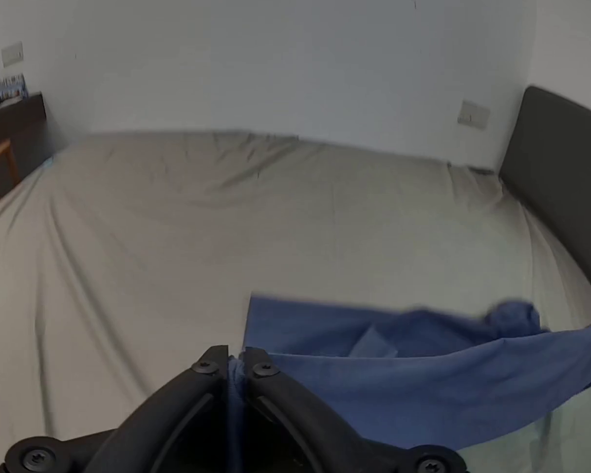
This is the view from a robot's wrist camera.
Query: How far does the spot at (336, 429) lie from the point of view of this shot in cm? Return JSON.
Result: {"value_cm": 6.0}
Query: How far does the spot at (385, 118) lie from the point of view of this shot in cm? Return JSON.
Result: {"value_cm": 104.8}
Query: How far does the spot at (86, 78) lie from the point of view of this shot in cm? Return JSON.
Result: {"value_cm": 82.9}
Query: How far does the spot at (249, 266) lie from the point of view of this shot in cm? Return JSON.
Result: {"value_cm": 49.6}
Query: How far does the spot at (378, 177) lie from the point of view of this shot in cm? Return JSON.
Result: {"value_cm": 89.2}
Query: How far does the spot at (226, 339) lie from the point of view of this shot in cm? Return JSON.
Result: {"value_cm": 37.3}
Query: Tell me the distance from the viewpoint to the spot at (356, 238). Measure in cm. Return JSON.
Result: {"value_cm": 61.3}
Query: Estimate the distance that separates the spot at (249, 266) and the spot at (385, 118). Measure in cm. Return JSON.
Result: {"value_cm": 89.7}
